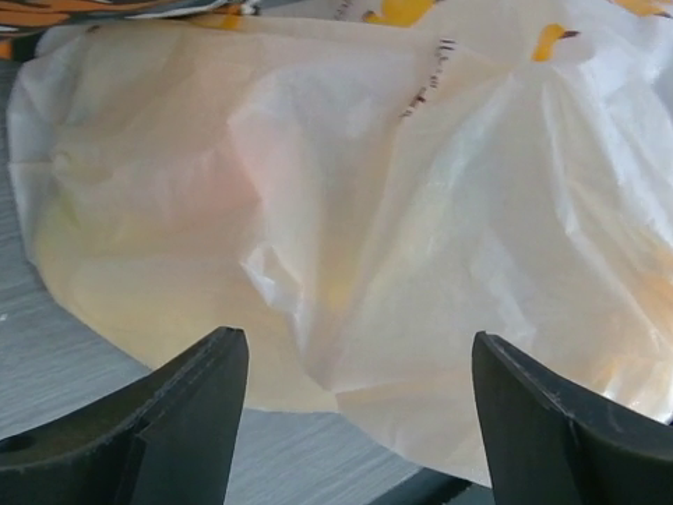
need distance the spot at pixel (189, 500) to the spot at pixel (397, 134)
Use inches.
Answer:
6.0
camera to the spot at pixel (457, 6) distance pls
Use inches.
Answer:
10.2
Relative to the camera, is the spot at pixel (455, 488) nearer than the spot at pixel (275, 6)? Answer yes or no.
Answer:
No.
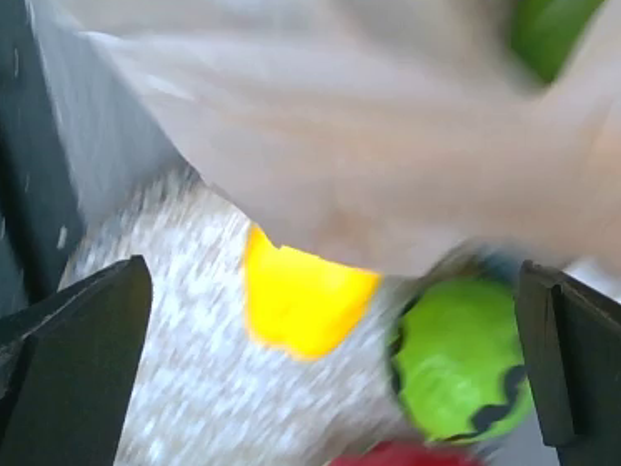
need distance the spot at pixel (322, 413) to the spot at pixel (197, 430)
Use inches.
Answer:
3.0
camera to the spot at pixel (322, 413) distance pls
Use inches.
Answer:
15.9
Relative to the camera, is the spot at pixel (475, 330) nearer than the spot at pixel (197, 430)? Answer yes or no.
Answer:
Yes.
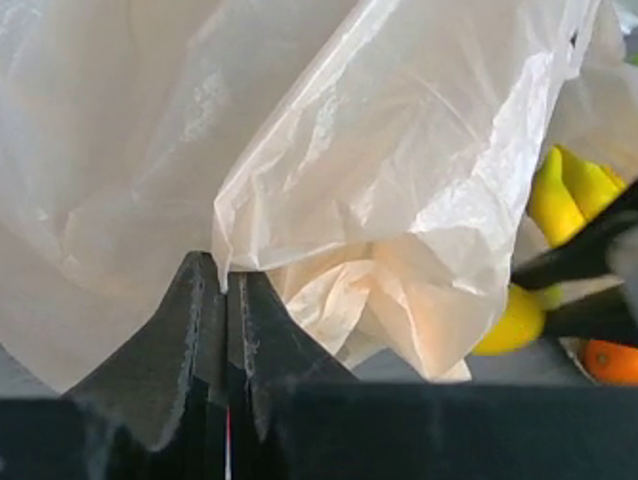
need distance the spot at pixel (123, 276) to the spot at pixel (182, 100)
Use inches.
Answer:
1.6
camera to the spot at pixel (172, 228) distance pls
Use inches.
Answer:
6.1
Relative to the camera, is the spot at pixel (123, 276) nearer than the spot at pixel (375, 217)? Answer yes or no.
Answer:
No.
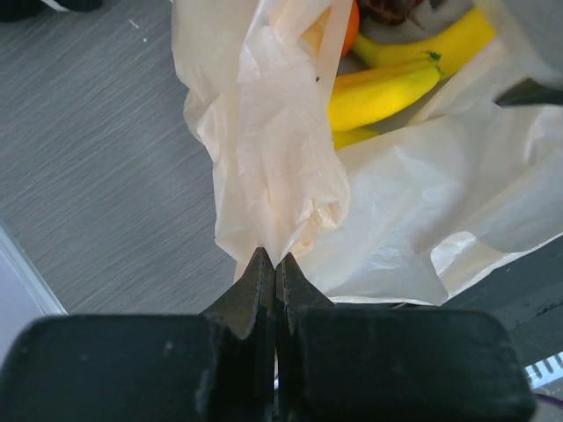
need distance the spot at pixel (526, 214) to the spot at pixel (272, 160)
Use inches.
Answer:
6.3
camera to the spot at pixel (361, 274) distance pls
Use inches.
Answer:
9.3
Relative to the camera, is the spot at pixel (287, 309) nearer than the spot at pixel (526, 214)? Answer yes or no.
Answer:
Yes.
